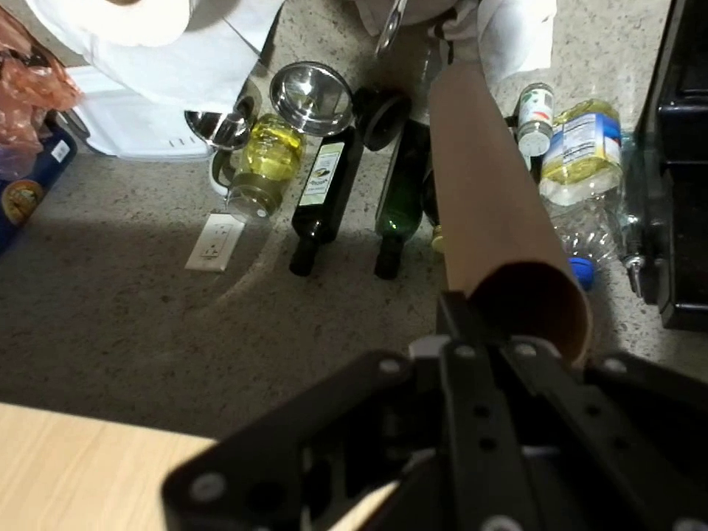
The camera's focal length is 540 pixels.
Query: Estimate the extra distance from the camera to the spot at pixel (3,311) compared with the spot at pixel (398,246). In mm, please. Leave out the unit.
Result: 139
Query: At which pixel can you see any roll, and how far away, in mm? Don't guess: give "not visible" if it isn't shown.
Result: (491,191), 192 mm
